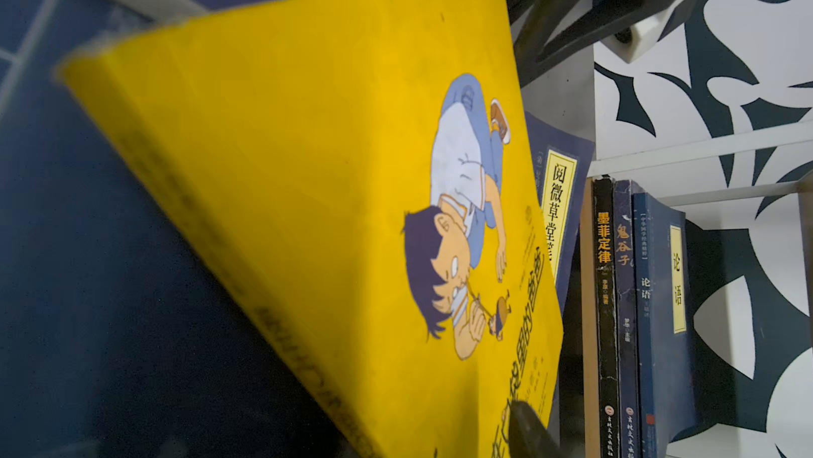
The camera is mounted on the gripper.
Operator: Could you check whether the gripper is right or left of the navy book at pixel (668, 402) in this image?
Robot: Left
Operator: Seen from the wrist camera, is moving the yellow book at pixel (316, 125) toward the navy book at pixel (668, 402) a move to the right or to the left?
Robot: Right
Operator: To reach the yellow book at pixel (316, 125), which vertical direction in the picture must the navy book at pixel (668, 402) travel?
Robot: Up
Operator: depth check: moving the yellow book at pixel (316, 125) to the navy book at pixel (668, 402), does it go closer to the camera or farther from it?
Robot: Farther
